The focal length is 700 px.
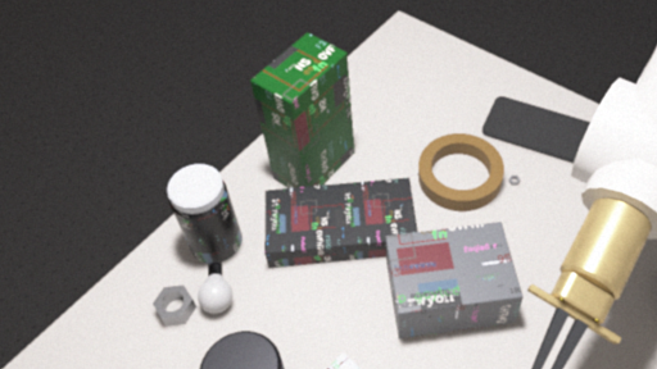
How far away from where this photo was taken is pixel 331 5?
2.247 m

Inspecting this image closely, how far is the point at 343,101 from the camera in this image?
839 mm

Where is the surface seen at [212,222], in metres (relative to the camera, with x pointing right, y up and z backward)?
(-0.126, -0.041, -0.782)

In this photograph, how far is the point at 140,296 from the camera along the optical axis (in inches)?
32.87

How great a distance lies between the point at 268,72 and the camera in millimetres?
779

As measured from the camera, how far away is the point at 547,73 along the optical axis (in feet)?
6.555

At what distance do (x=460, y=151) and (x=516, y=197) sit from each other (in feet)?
0.324

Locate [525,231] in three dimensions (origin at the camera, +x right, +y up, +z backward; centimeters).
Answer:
(24.1, -5.8, -84.2)

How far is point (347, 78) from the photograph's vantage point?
32.25 inches

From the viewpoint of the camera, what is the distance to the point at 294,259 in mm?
828

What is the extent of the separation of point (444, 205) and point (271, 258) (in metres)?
0.222

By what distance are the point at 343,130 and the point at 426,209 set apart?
0.145 m

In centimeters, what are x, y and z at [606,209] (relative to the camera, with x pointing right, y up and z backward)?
(24.7, -2.3, -60.4)

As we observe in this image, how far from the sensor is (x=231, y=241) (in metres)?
0.830

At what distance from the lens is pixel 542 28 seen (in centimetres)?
211.4
